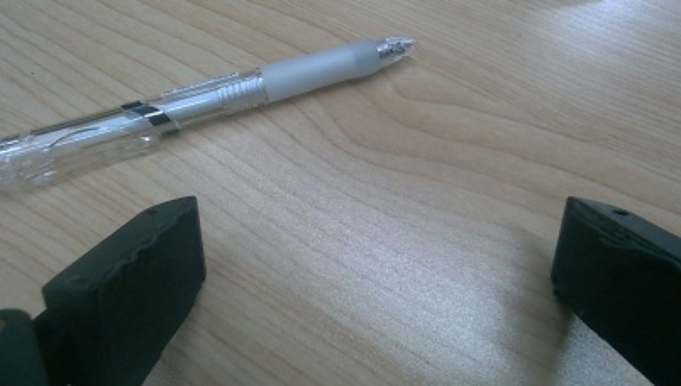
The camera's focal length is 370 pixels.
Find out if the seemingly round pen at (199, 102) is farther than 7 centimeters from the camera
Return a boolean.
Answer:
true
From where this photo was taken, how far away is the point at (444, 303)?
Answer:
9.5 centimeters
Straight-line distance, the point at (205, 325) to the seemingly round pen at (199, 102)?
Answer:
6.5 centimeters
